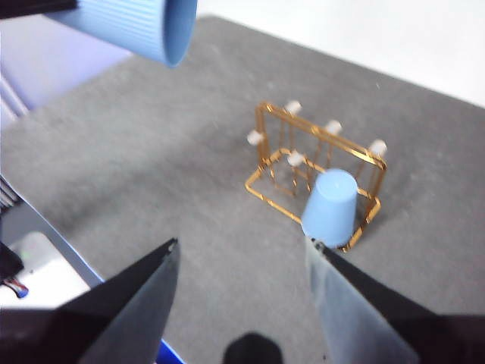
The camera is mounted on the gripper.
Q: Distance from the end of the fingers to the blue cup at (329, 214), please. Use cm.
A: Something like 36.5cm.
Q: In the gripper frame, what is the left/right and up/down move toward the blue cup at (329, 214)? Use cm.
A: It's 11.4cm right and 14.5cm down in the gripper's frame.
